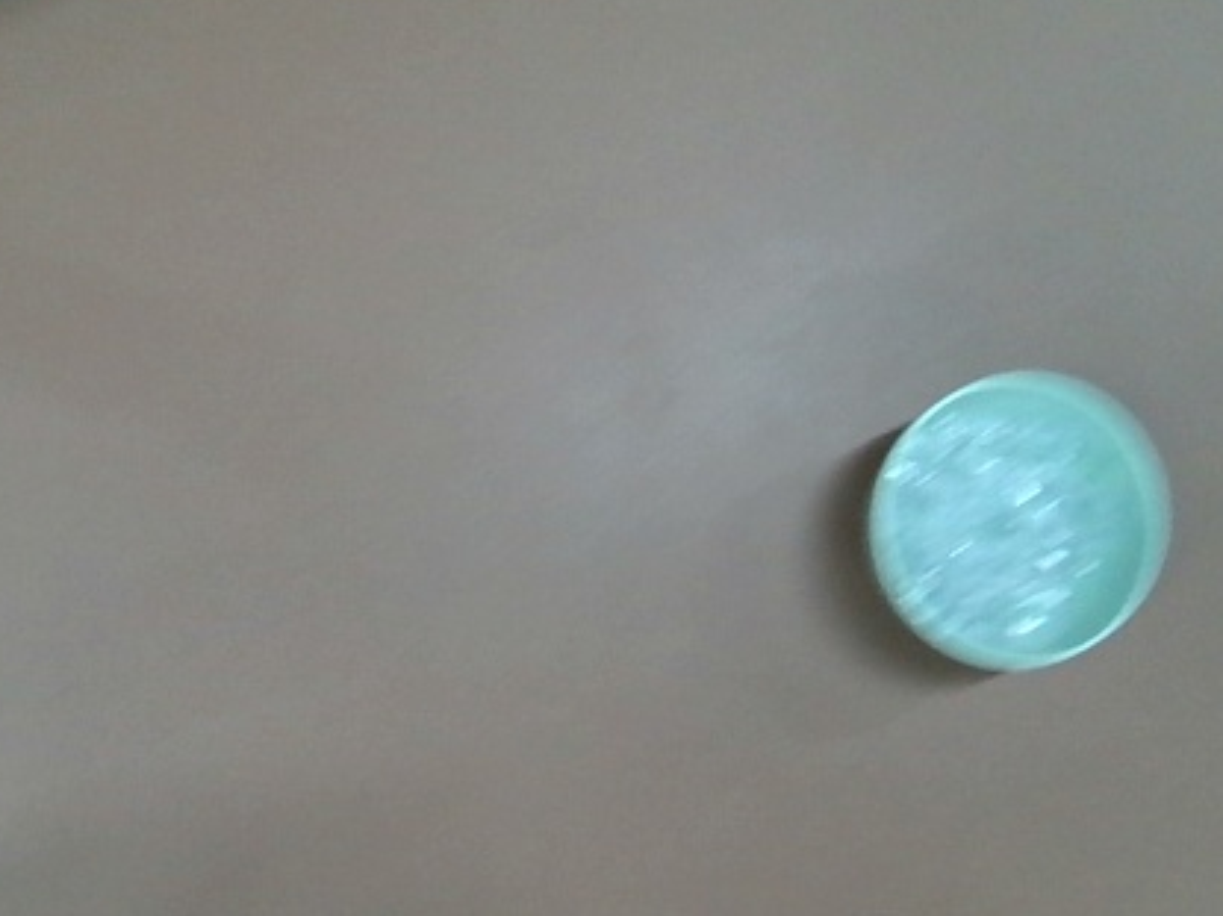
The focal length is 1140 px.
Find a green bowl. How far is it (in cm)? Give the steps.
Pixel: (1021, 502)
Edges: (940, 401), (1100, 641)
Span in the image = √((1100 − 940)² + (641 − 401)²) = 288 px
Physical span ≈ 13.5 cm
Distance = focal length × physical span / span in the image = 1140 × 13.5 / 288 = 53.4 cm
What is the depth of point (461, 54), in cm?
57.7
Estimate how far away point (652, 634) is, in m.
0.575
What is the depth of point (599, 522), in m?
0.576
